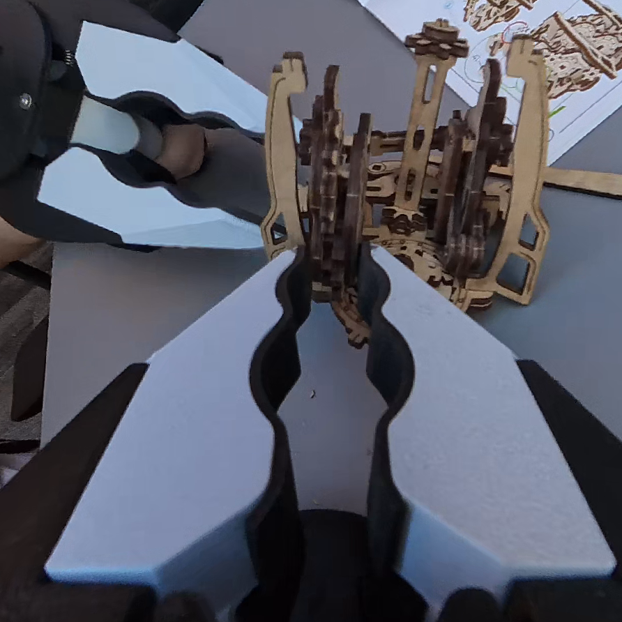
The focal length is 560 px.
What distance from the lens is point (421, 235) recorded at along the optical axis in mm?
157

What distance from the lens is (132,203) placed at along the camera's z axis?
0.672ft

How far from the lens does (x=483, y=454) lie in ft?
0.253

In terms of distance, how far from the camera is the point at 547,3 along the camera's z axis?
0.664ft

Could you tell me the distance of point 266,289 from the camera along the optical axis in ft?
0.376

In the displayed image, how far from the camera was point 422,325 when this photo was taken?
0.103 metres

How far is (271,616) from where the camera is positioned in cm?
16.1

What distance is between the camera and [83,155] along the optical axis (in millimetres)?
211

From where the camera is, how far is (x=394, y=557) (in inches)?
2.92
